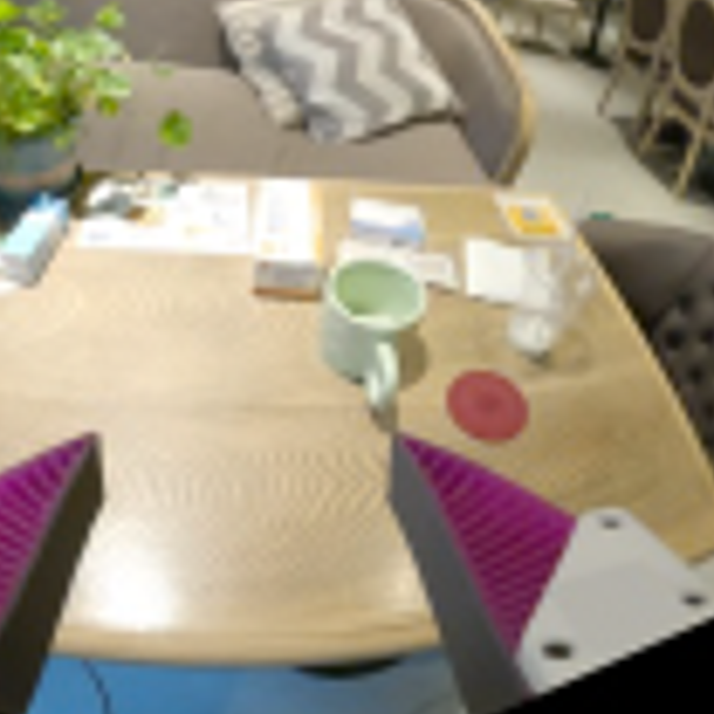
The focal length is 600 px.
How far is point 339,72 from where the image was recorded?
1317 mm

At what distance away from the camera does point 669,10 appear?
2.361 m

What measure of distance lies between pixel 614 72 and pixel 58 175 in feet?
11.031

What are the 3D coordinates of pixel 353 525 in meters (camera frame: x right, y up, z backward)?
(0.001, -0.145, -0.502)

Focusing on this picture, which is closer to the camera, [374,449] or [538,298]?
[374,449]

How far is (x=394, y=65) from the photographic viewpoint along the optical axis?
135.6 centimetres

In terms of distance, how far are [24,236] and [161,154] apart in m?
0.688

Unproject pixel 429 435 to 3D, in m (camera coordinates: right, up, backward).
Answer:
(0.071, -0.078, -0.579)

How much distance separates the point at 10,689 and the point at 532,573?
0.088 m

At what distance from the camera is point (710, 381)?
0.970 metres

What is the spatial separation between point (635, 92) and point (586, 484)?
13.100 feet

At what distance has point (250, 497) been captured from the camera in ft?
1.636

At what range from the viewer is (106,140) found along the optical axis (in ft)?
3.903

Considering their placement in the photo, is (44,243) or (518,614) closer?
(518,614)

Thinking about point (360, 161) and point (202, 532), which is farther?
point (360, 161)

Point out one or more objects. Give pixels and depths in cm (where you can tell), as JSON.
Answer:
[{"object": "pot", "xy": [37, 161], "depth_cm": 60.9}, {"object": "pale green mug", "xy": [374, 312]}, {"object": "light wooden table", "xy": [168, 381], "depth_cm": 56.0}, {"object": "round reddish coaster", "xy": [484, 408], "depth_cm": 61.3}, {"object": "patterned cushion", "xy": [353, 58], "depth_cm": 132.1}]

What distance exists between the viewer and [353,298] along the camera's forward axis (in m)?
0.636

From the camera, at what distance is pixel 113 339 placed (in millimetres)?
577
